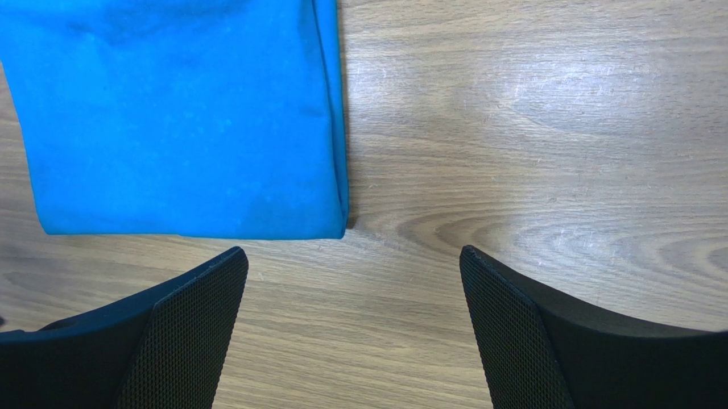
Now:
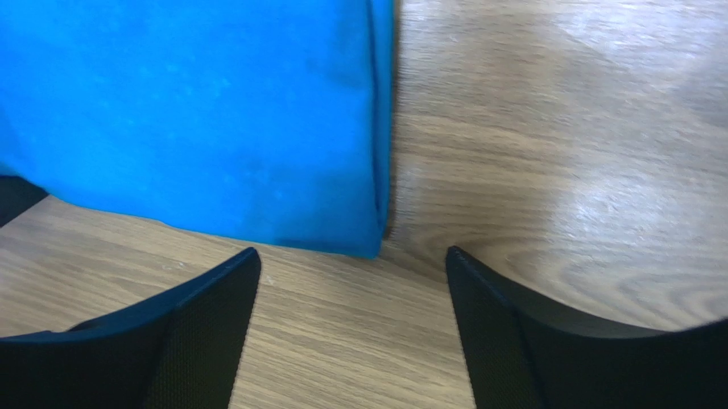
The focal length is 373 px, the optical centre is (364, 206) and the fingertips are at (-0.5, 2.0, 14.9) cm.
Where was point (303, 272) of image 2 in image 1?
[288, 265]
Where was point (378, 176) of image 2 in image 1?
[338, 179]
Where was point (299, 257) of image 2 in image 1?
[284, 252]
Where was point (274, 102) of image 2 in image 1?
[263, 133]
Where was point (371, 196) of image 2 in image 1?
[336, 192]
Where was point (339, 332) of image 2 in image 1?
[319, 313]
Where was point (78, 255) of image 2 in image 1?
[91, 280]
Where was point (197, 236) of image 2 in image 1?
[199, 246]
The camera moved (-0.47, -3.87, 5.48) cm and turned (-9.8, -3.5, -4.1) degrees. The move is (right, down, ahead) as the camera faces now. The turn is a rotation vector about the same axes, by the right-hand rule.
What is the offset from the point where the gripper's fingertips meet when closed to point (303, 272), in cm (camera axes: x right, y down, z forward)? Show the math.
Same point in image 1: (288, 265)
Lens distortion: small
Corrected for the turn = (288, 265) rotated by (9.8, 3.5, 4.1) degrees = (311, 196)
Disparity in y = 196 - 272 = -76 px
Pixels from centre = 196 - 206 = -10 px
Depth = (focal length * move down - pixels from centre * move ahead) / disparity = (373 * (-3.87) - (-10) * 5.48) / (-76) = (-1443.51 - (-54.8)) / (-76) = -1388.71 / (-76) = 18.3 cm
Right of the camera = (x - centre x) * depth / focal length = (303 - 364) * 18.3 / 373 = -3.0 cm
Down from the camera = (y - centre y) * depth / focal length = (272 - 206) * 18.3 / 373 = 3.2 cm
From the fingertips = (right, down, depth) - fingertips = (-3.0, 3.2, 18.3) - (-0.5, 2.0, 14.9) = (-2.5, 1.2, 3.4) cm
Would the fingertips close on that exact spot? no
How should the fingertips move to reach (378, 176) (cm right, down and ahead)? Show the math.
Same point in image 1: (338, 179)
Lens distortion: small
Corrected for the turn = (338, 179) rotated by (9.8, 3.5, 4.1) degrees = (365, 113)
Disparity in y = 113 - 176 = -63 px
Pixels from centre = 113 - 206 = -93 px
Depth = (focal length * move down - pixels from centre * move ahead) / disparity = (373 * (-3.87) - (-93) * 5.48) / (-63) = (-1443.51 - (-509.64)) / (-63) = -933.87 / (-63) = 14.8 cm
Right of the camera = (x - centre x) * depth / focal length = (378 - 364) * 14.8 / 373 = 0.6 cm
Down from the camera = (y - centre y) * depth / focal length = (176 - 206) * 14.8 / 373 = -1.2 cm
From the fingertips = (right, down, depth) - fingertips = (0.6, -1.2, 14.8) - (-0.5, 2.0, 14.9) = (1.1, -3.2, -0.1) cm
Would the fingertips close on that exact spot? no
